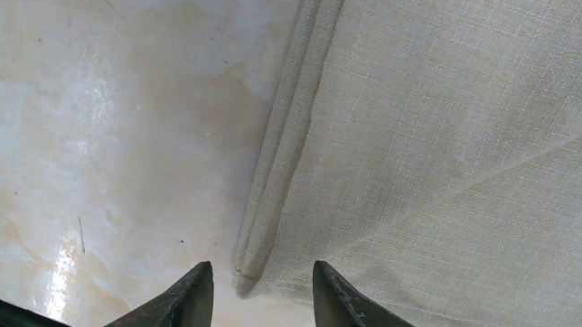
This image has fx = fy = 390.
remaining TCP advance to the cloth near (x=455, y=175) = 3.4 centimeters
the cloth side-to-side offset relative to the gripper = 7.8 centimeters to the right
